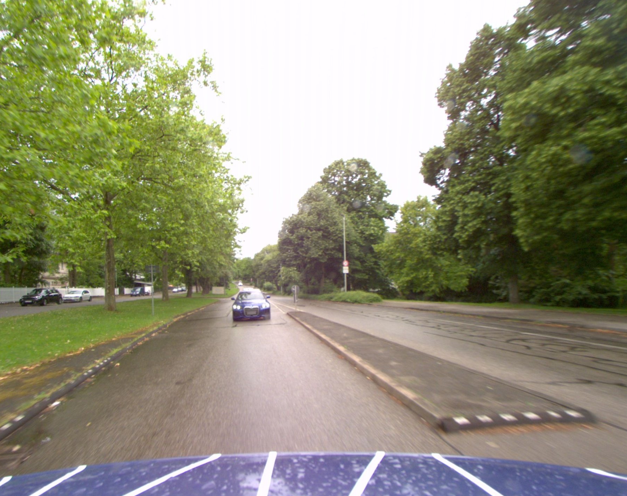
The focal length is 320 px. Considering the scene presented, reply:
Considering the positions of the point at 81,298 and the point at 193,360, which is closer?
the point at 193,360

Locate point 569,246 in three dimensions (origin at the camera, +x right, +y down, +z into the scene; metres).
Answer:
(9.84, 0.08, 13.95)

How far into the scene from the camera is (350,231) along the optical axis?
3784cm

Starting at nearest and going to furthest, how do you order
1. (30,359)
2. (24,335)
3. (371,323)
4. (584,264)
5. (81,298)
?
(30,359) → (24,335) → (371,323) → (584,264) → (81,298)

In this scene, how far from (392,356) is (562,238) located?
11159 mm

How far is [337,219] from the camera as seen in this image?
37959mm

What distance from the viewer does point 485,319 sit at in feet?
52.0

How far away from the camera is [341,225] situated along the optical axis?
1435 inches

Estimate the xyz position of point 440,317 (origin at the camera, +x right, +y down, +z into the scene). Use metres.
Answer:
(6.47, 3.67, 17.16)

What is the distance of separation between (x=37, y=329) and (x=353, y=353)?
450 inches

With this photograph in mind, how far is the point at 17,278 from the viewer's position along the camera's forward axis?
32589 millimetres

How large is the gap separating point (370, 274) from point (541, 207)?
31086mm

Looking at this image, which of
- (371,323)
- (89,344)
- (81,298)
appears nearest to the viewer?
(89,344)

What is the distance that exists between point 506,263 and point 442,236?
3799 mm

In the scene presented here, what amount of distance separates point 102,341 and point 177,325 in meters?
6.07

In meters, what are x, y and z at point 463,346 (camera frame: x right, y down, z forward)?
(3.81, 2.58, 8.50)

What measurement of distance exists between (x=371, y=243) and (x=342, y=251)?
6.27m

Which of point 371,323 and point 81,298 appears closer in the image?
point 371,323

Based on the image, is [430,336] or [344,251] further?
[344,251]

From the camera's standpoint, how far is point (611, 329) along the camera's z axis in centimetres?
1135

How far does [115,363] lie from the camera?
6.94 metres

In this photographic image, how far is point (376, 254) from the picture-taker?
41708mm

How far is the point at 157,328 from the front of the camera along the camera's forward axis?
1266 centimetres
